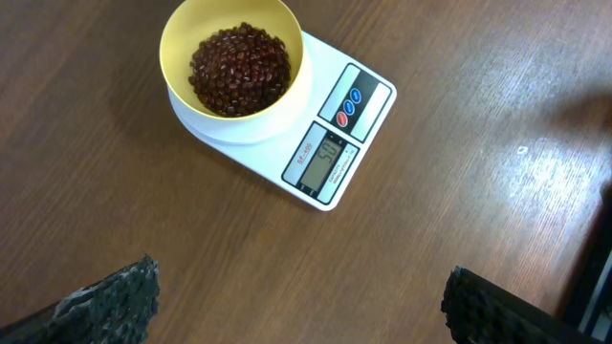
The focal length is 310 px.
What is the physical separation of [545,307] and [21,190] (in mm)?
558

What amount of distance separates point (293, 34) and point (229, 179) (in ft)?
0.510

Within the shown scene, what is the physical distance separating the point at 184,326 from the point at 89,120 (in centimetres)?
23.9

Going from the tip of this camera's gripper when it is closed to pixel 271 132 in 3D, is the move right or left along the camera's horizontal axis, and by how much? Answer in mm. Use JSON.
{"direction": "left", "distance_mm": 33}

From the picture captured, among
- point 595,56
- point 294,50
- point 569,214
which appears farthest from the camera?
point 595,56

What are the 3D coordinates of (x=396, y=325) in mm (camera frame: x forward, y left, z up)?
(311, -90, -154)

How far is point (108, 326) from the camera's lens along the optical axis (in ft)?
0.241

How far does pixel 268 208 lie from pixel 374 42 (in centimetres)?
22.1

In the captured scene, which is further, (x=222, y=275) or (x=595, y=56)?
(x=595, y=56)

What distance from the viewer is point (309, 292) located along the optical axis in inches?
12.33

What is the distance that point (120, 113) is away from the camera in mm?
335

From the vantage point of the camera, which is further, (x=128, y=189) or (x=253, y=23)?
(x=128, y=189)

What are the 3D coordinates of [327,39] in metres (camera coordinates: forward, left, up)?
(0.350, -0.024, 0.151)

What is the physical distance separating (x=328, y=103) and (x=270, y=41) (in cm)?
8.2

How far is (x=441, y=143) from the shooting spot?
1.105 ft

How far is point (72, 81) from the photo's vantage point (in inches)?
13.35

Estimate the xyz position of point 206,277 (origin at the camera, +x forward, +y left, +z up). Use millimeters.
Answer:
(313, 102, -106)

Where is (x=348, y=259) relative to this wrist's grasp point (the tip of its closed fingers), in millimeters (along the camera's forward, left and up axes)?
(223, -44, -55)

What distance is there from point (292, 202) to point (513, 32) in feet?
1.056

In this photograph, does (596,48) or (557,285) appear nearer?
(557,285)

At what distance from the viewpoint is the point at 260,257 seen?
1.040ft

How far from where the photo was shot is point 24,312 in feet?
1.003

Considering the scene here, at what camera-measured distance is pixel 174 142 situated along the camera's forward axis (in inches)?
13.06

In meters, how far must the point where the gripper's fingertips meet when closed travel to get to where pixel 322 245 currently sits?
0.229

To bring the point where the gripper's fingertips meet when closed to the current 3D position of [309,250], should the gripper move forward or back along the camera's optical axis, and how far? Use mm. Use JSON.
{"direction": "forward", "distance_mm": 224}

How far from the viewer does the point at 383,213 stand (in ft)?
1.068

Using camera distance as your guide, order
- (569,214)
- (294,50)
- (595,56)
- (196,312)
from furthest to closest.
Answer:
(595,56)
(569,214)
(196,312)
(294,50)
